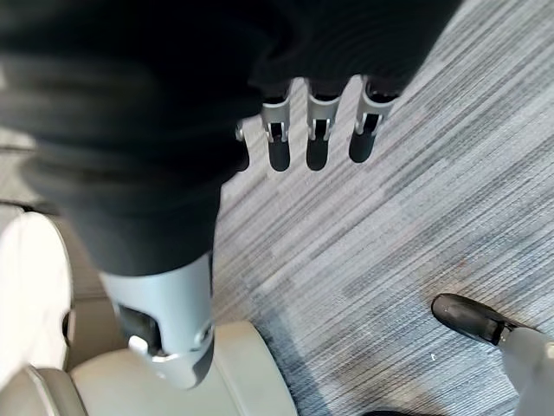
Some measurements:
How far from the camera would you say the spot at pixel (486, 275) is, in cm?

53.7 centimetres

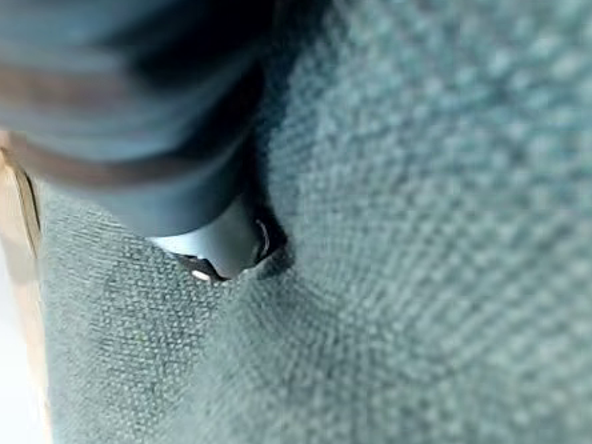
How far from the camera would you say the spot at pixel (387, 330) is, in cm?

7.1 centimetres

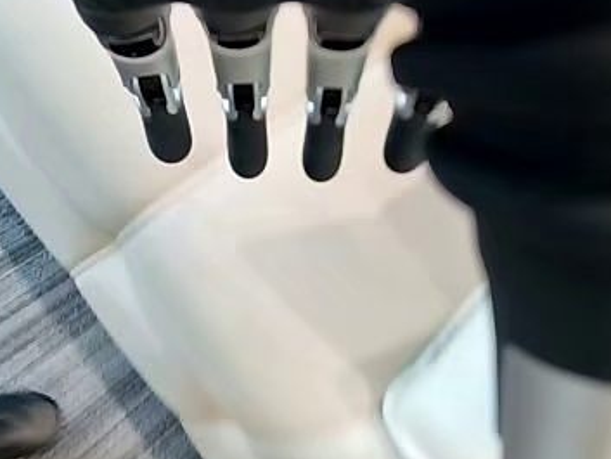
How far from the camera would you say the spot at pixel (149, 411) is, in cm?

67.3 centimetres

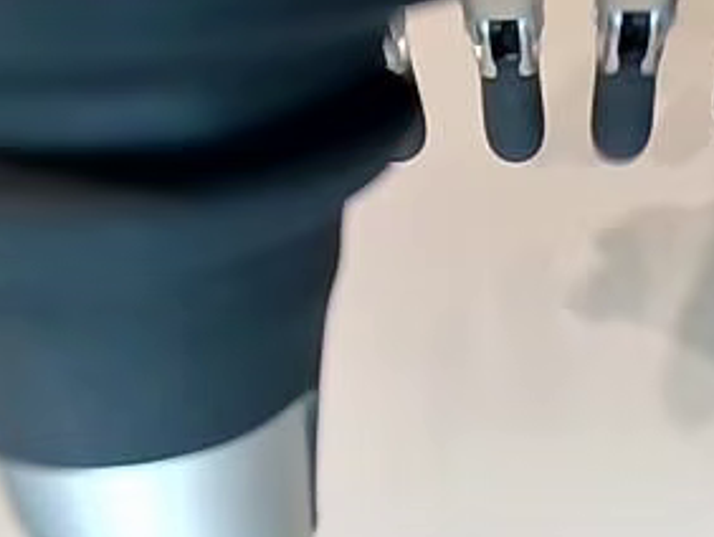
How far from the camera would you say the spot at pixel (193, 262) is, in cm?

5.4 centimetres

